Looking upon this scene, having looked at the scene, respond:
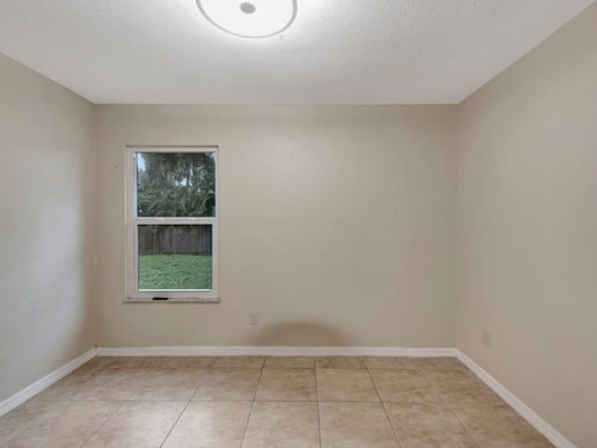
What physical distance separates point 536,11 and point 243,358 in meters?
3.17

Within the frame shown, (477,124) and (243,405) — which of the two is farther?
(477,124)

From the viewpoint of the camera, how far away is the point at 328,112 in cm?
282

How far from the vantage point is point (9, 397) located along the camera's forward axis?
2.03 m

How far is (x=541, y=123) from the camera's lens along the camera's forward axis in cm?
182

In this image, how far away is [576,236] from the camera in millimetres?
1591

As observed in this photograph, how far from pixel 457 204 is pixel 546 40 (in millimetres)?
1399

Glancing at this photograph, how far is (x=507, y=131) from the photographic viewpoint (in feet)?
7.00

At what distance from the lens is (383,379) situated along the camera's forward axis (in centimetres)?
243

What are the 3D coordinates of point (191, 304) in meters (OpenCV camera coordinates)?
(-1.01, 0.76, 2.87)

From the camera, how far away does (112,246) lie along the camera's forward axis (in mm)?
2863

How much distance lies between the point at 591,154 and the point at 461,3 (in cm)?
100

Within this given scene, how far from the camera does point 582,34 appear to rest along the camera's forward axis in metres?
1.54

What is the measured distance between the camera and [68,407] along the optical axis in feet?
6.81

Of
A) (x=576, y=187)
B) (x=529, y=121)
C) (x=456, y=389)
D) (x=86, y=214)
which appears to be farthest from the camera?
(x=86, y=214)

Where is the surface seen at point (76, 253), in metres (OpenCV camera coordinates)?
(-1.92, 0.25, 2.62)

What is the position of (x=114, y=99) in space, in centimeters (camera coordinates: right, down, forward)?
(-167, -113, 272)

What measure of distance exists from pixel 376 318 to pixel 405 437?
113 cm

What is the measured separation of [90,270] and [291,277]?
1.86m

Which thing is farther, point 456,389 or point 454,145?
point 454,145

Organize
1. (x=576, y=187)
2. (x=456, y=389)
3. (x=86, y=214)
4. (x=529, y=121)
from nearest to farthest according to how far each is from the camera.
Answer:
1. (x=576, y=187)
2. (x=529, y=121)
3. (x=456, y=389)
4. (x=86, y=214)

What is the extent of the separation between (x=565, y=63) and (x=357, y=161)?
1538mm

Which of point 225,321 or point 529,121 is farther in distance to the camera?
point 225,321
